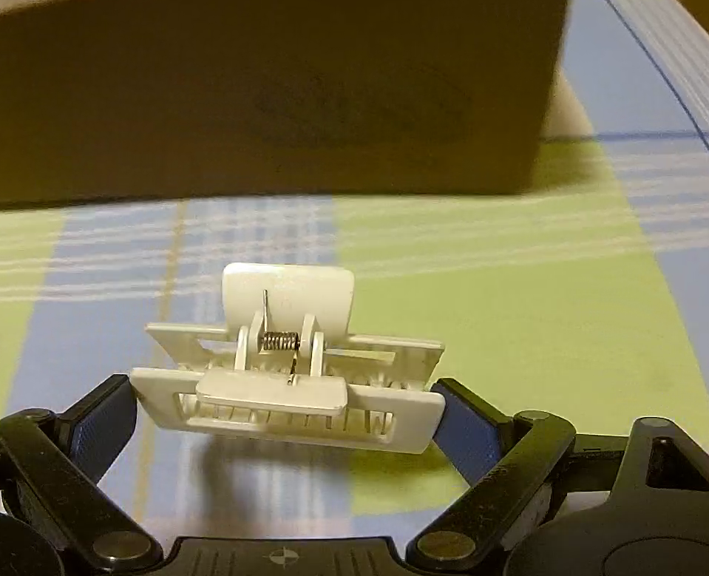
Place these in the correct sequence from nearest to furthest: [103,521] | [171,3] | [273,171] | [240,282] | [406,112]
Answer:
[103,521], [240,282], [171,3], [406,112], [273,171]

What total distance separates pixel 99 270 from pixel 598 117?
0.277 m

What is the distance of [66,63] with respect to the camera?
187mm

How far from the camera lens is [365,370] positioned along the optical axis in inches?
5.36

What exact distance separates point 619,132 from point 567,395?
0.162m

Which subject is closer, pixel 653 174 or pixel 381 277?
pixel 381 277

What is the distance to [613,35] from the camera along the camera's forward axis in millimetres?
329

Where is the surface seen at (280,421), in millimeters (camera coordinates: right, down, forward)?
(-17, 31, 126)

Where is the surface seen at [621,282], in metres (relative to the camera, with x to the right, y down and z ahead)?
(0.118, -0.001, 0.223)

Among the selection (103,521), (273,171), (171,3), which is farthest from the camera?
(273,171)

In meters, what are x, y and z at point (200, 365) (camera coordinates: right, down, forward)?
(-0.040, 0.021, 0.140)

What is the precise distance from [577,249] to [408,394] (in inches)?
5.78

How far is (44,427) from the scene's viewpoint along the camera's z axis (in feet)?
0.297

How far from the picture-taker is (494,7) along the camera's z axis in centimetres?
17.0

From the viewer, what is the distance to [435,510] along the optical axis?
0.576 ft

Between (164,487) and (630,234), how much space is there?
226 mm

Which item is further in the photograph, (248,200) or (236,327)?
(248,200)

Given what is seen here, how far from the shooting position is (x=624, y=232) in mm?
238

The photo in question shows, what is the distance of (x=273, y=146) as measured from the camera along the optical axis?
23.0cm

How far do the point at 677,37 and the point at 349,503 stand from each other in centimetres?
38.3

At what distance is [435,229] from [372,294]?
0.144ft

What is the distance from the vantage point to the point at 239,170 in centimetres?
24.4

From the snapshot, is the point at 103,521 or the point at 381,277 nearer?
the point at 103,521
